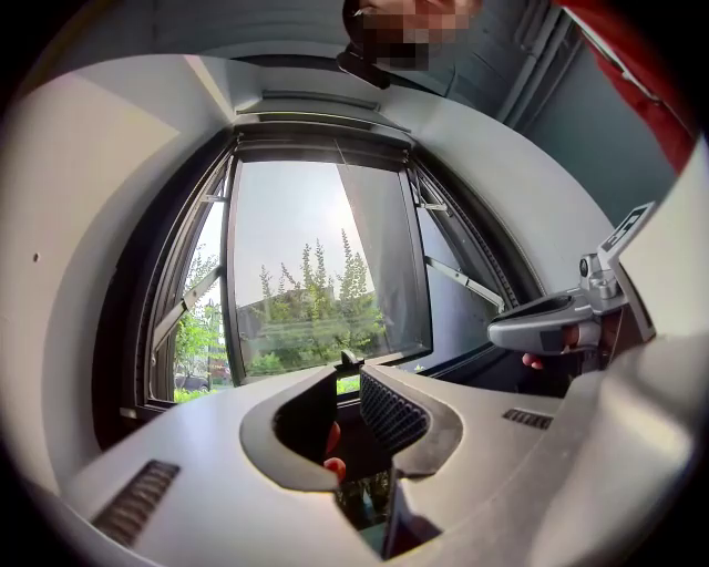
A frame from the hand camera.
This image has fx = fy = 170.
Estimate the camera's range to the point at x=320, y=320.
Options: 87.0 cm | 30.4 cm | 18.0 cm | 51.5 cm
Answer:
51.5 cm
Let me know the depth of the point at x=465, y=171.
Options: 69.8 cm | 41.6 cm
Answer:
41.6 cm
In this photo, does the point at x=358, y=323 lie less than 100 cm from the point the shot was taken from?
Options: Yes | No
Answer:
Yes
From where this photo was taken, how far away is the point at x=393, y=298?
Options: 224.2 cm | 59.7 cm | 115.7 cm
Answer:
59.7 cm
